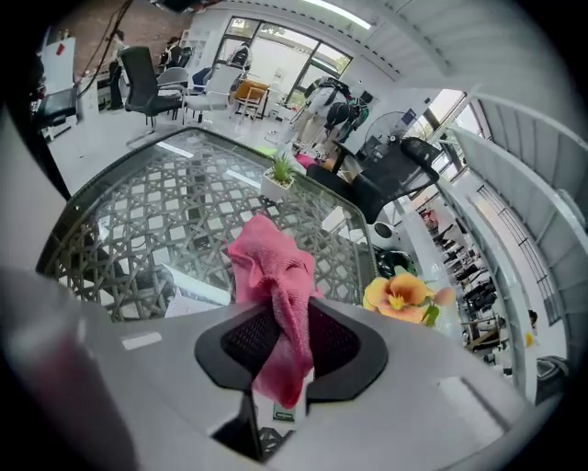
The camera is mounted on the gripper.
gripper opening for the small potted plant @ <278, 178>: 54 millimeters.
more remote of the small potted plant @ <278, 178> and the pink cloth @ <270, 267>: The small potted plant.
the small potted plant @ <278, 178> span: 79 millimeters.
